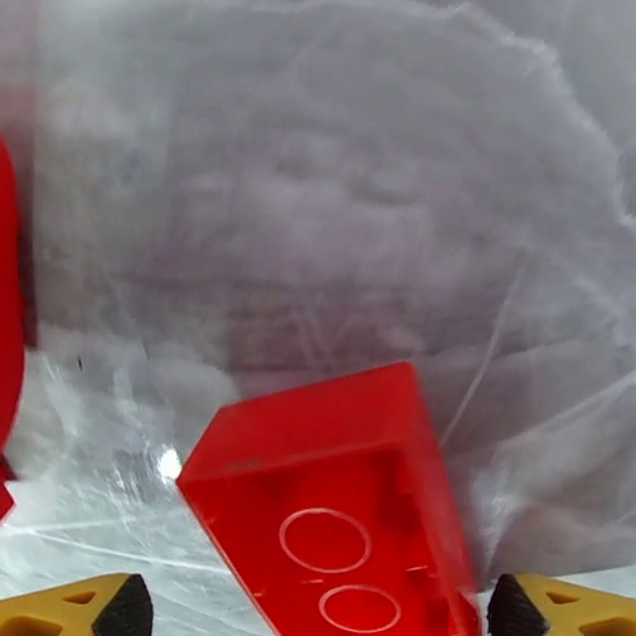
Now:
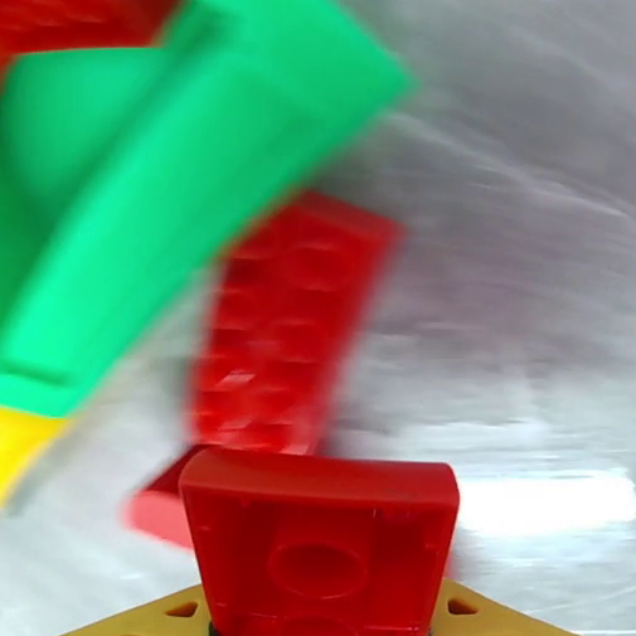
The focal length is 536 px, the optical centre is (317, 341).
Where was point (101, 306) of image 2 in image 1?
out of view
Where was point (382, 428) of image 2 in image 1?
out of view
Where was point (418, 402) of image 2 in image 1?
out of view
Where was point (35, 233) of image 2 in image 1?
out of view
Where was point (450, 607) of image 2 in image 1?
on the gripper
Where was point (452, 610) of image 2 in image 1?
on the gripper
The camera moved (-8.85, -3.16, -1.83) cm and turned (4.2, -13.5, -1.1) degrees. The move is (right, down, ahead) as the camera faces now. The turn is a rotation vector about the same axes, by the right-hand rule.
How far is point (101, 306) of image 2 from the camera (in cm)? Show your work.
Same point in image 1: out of view, so can't triangulate
Estimated depth ≈ 10.4 cm
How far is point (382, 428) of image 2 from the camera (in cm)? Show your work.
Same point in image 1: out of view, so can't triangulate
Estimated depth ≈ 13.3 cm
